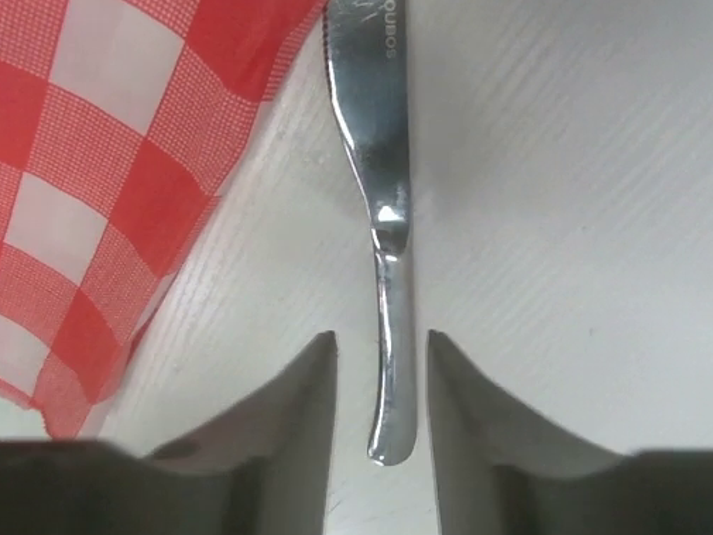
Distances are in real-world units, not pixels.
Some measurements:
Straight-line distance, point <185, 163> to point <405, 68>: 0.068 metres.
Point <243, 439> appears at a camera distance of 0.082 metres.
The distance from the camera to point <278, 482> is 0.093 metres.
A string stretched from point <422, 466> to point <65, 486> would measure 0.216 metres.
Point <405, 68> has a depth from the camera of 0.151 metres.
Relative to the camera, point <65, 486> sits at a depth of 0.039 metres.
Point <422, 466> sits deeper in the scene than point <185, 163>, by 0.075 metres.
